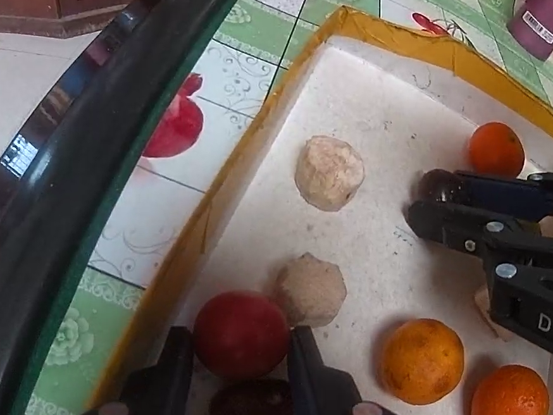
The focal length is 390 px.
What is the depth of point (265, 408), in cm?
10.8
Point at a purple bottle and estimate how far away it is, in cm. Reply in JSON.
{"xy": [533, 20], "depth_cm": 28.2}
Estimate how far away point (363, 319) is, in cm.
14.4
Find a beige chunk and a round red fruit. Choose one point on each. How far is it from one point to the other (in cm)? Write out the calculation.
Beige chunk: at (329, 169), depth ≈ 15.2 cm
Round red fruit: at (242, 331), depth ≈ 10.5 cm
Gap in the image plane ≈ 6.4 cm
Depth gap = 15.2 − 10.5 = 4.7 cm
Straight-line distance = √(gap in the image plane² + depth gap²) = √(6.4² + 4.7²) = 7.9 cm
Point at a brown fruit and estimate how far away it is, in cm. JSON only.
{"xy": [245, 411], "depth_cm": 10.8}
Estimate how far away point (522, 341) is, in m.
0.151
